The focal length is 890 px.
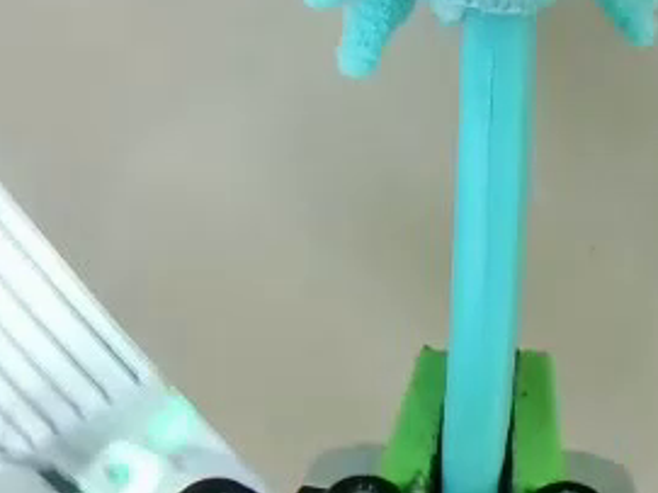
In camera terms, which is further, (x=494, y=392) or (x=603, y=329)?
(x=603, y=329)

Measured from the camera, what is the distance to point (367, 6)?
4.47 inches

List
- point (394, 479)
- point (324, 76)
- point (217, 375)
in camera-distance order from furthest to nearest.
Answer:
point (217, 375) → point (324, 76) → point (394, 479)

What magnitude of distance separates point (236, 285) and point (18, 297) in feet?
0.700

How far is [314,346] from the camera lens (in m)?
0.352

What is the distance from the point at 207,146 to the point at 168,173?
0.070ft

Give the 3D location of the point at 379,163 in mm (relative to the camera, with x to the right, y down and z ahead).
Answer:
(18, -29, 307)

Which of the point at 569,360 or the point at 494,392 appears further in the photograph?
the point at 569,360

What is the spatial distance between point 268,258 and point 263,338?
37 millimetres

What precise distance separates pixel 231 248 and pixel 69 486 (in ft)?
1.006

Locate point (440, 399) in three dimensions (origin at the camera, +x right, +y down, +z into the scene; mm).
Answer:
(16, 23, 128)

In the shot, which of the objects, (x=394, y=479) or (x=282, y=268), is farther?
(x=282, y=268)

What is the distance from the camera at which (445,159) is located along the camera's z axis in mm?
299

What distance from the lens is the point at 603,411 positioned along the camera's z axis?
32.9 cm

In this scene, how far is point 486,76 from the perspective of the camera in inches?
4.24

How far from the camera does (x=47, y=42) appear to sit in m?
0.323

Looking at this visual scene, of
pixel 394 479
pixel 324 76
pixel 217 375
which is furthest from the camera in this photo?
pixel 217 375

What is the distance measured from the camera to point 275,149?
0.316m

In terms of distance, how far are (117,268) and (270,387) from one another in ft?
0.261

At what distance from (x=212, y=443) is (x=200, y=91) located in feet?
0.892

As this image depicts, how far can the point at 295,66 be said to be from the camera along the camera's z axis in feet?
0.983

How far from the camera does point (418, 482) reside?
114mm

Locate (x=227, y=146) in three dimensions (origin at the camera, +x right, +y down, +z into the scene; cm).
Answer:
(-3.8, -3.6, 32.1)
